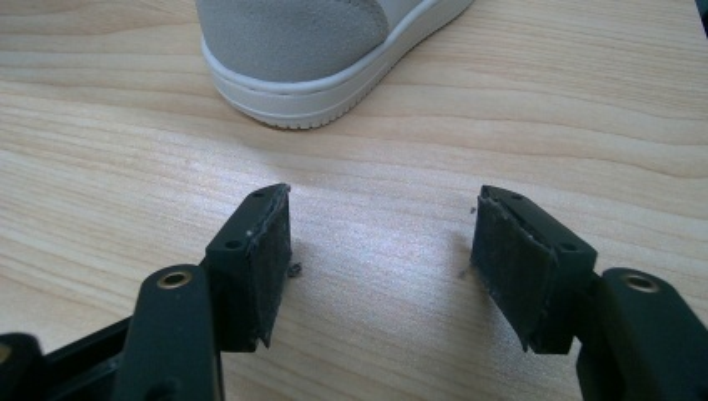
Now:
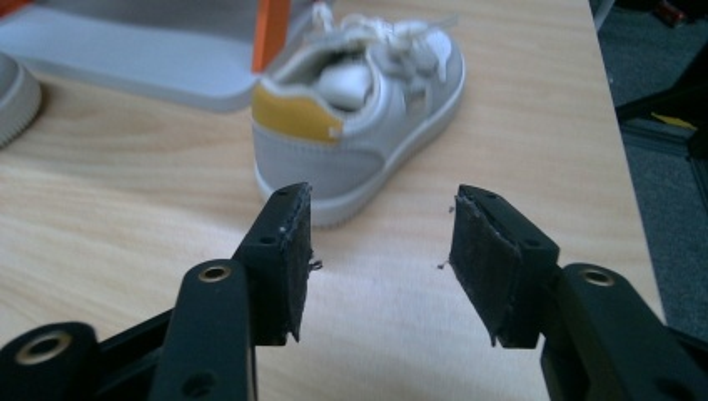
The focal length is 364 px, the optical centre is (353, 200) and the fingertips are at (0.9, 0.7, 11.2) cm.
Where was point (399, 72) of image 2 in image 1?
out of view
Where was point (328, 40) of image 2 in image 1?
out of view
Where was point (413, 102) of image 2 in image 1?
out of view
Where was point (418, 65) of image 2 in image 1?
out of view
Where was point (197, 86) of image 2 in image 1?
out of view
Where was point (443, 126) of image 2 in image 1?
[464, 5]
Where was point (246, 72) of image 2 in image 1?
out of view
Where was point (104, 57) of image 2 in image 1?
out of view
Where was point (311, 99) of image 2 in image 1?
out of view
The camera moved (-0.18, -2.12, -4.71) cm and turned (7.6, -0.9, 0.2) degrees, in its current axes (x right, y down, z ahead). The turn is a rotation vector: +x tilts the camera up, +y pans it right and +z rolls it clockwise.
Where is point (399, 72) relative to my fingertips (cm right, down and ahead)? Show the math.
Match in image 1: out of view, so can't triangulate
Depth ≈ 16.8 cm
Right of the camera = (x − centre x) × depth ÷ focal length = (399 − 353) × 16.8 ÷ 364 = 2.1 cm
Down from the camera = (y − centre y) × depth ÷ focal length = (72 − 200) × 16.8 ÷ 364 = -5.9 cm
Offset = (right, down, depth) − fingertips = (2.1, -5.9, 16.8) − (0.9, 0.7, 11.2) = (1.2, -6.6, 5.6) cm
If I closed now, would that point be between the fingertips? no
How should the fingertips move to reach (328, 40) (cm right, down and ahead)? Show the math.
Match in image 1: out of view, so can't triangulate
Depth ≈ 16.8 cm
Right of the camera = (x − centre x) × depth ÷ focal length = (328 − 353) × 16.8 ÷ 364 = -1.2 cm
Down from the camera = (y − centre y) × depth ÷ focal length = (40 − 200) × 16.8 ÷ 364 = -7.4 cm
Offset = (right, down, depth) − fingertips = (-1.2, -7.4, 16.8) − (0.9, 0.7, 11.2) = (-2.1, -8.1, 5.6) cm
If I closed now, would that point be between the fingertips? no
